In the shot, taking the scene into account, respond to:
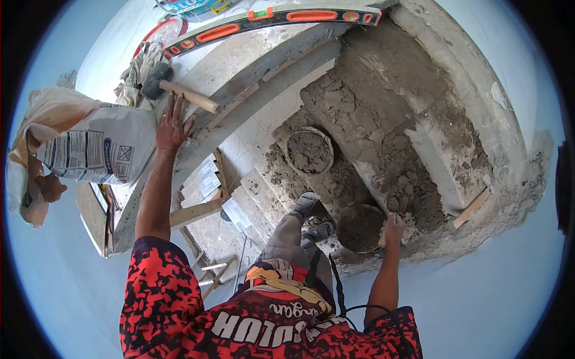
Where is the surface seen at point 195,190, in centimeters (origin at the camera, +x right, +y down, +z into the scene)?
(-162.8, 6.6, 296.6)

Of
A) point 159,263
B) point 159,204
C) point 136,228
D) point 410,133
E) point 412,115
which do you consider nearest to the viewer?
point 159,263

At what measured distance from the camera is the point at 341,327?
0.222m

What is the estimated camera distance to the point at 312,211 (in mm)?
1299

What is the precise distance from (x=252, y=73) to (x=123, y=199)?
0.594 metres

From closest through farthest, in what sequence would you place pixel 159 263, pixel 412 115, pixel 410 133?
1. pixel 159 263
2. pixel 412 115
3. pixel 410 133

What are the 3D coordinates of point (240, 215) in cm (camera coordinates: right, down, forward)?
(-56.1, 33.9, 212.4)

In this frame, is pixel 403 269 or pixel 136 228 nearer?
pixel 136 228

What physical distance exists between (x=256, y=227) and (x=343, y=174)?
123.5 centimetres

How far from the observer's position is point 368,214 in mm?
796

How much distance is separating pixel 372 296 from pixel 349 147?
0.573m

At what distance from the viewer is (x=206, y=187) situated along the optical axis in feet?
8.938

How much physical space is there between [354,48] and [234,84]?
479 millimetres

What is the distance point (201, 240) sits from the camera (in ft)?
8.597

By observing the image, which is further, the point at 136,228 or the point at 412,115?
the point at 412,115

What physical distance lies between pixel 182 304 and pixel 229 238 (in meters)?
2.490

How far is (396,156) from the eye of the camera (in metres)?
0.705

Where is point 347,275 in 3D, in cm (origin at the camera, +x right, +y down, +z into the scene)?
(31.5, 47.0, 86.8)

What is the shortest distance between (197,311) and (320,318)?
251 millimetres

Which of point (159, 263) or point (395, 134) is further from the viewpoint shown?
point (395, 134)

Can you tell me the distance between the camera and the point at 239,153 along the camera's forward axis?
355.1 centimetres

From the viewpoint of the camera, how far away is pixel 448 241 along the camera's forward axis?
1.691 ft

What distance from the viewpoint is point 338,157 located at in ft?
3.112
